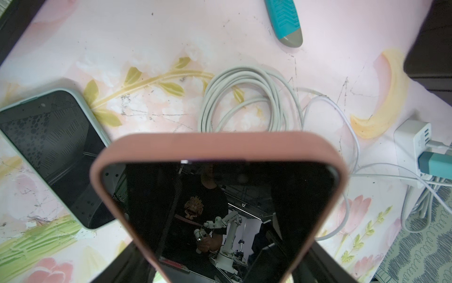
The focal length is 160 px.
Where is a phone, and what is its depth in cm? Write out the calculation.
Location: (50, 128)
Edges: (40, 178), (100, 127)
Size in the image = sqrt((100 - 40)^2 + (178 - 127)^2) = 79 px
True size ≈ 8.0 cm
Distance = focal length * true size / size in the image = 160 * 8.0 / 79 = 16.2 cm
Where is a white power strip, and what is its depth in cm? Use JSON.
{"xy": [408, 152], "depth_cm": 33.4}
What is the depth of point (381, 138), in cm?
32.9
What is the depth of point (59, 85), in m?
0.160
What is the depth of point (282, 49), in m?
0.218
